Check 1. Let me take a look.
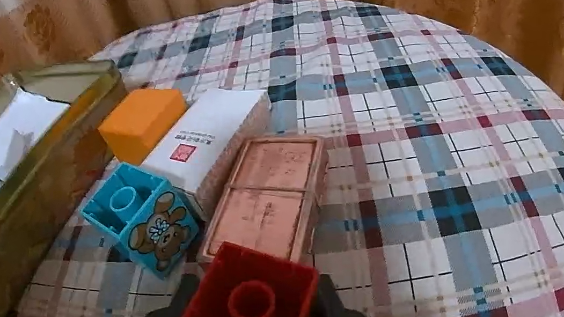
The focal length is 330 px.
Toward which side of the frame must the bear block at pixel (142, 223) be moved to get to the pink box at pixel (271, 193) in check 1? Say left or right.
right
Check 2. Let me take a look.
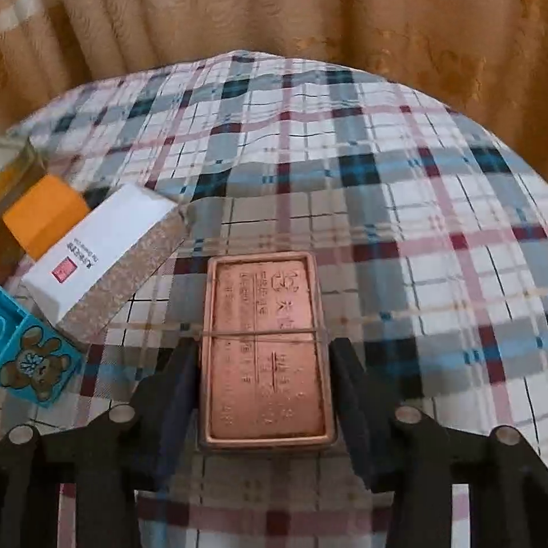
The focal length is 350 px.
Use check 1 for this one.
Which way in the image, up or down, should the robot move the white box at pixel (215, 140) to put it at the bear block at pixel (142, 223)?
down
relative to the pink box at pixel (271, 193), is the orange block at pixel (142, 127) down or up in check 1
up
